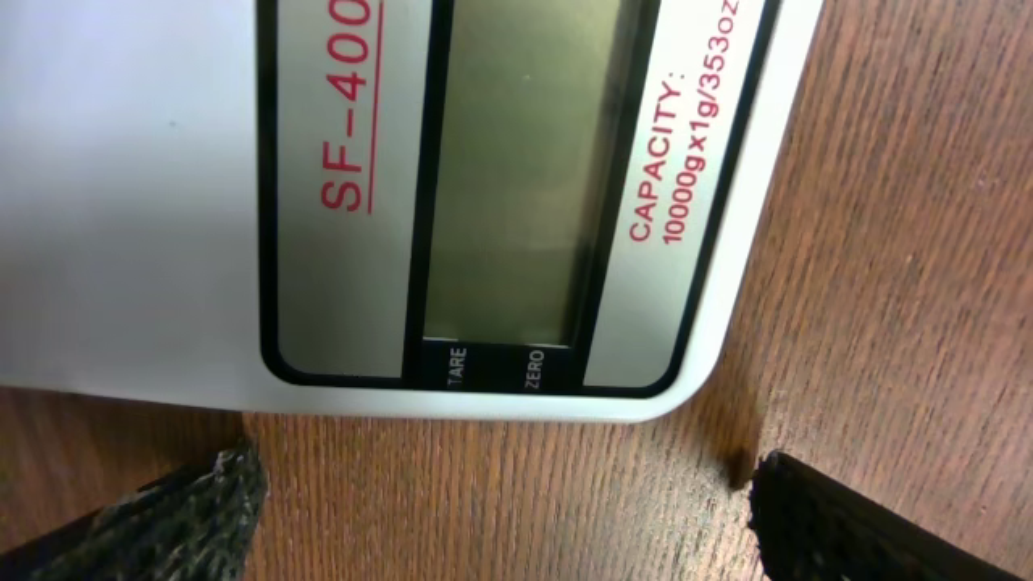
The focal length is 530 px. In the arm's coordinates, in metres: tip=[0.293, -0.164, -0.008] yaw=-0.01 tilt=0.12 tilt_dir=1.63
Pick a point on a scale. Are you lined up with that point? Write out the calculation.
Scale: pixel (372, 207)
Where the gripper would land: (512, 465)
Error right in the picture: about -0.017 m
Error up in the picture: about 0.052 m
Picture right, in the arm's axes = (cos(yaw), sin(yaw)) = (cos(-0.01), sin(-0.01)) = (1.000, -0.010)
Picture up, in the arm's axes = (-sin(yaw), cos(yaw)) = (0.010, 1.000)
Move = error right * picture right + error up * picture up = -0.017 * (1.000, -0.010) + 0.052 * (0.010, 1.000) = (-0.016, 0.052) m
Goal = tip + move = (0.293, -0.164) + (-0.016, 0.052) = (0.277, -0.112) m
Length of the move = sqrt((-0.016)^2 + 0.052^2) = 0.054 m
Lined up (within 0.02 m)? 0.054 >= 0.02, so no
